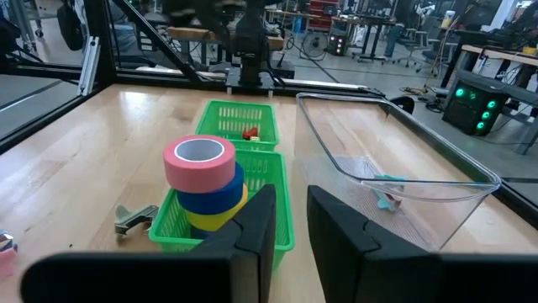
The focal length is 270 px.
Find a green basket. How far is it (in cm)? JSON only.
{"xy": [230, 117], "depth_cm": 48.4}
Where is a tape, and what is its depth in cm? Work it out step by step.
Pixel: (198, 156)
Edges: (164, 164), (234, 164)
Apparent size = 234 − 164 = 70 px
True size ≈ 5.6 cm
Depth = focal length × true size / apparent size = 270 × 5.6 / 70 = 21.6 cm
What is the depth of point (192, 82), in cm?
70.2
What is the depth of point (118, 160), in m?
0.387
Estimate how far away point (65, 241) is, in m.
0.257
